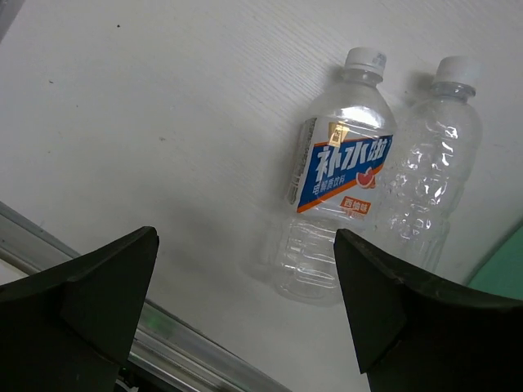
If you scatter-plot the objects' pixel coordinates on matplotlib's default y-up axes without inverting them, which of the labelled bottle located at column 349, row 126 or the white cap located at column 368, row 59 is plotted higher?
=> The labelled bottle
If I tell the robot to shift its gripper leftward in the camera frame, will that help it reach the labelled bottle located at column 349, row 126?
=> No
With the camera turning rightward, would whatever is at the centre of the current view leave the shot later or earlier than the labelled bottle located at column 349, row 126?
=> Earlier
In a 180-degree rotated copy of this photo, is the gripper to the left of the white cap located at column 368, row 59?
=> No
